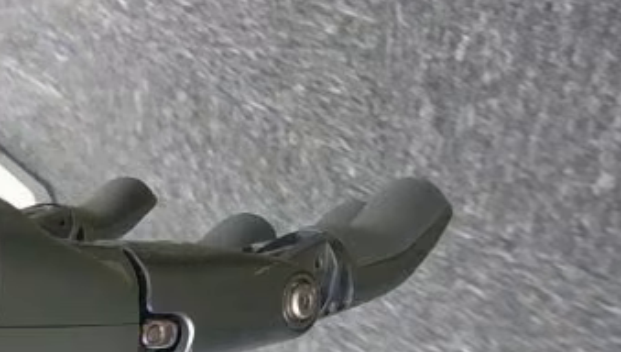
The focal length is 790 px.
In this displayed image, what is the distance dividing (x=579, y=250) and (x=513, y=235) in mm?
66

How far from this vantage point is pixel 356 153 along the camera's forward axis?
940mm

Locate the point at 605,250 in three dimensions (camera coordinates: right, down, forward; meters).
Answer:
(0.274, 0.068, 0.780)

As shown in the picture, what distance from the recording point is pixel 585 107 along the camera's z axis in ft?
2.478

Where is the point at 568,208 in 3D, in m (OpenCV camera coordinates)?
(0.245, 0.030, 0.793)

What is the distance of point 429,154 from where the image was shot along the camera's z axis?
0.877 metres

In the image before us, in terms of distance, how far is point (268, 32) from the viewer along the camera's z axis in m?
0.979

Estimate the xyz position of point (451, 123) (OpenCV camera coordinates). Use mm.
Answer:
(146, -56, 849)

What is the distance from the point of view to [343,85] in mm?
928

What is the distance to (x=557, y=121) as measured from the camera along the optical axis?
776 millimetres

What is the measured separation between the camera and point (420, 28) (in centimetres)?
84.2

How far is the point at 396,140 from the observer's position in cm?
90.0

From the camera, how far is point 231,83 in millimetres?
1044

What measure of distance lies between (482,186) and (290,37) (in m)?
0.292

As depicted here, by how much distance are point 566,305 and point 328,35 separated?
38.5 centimetres
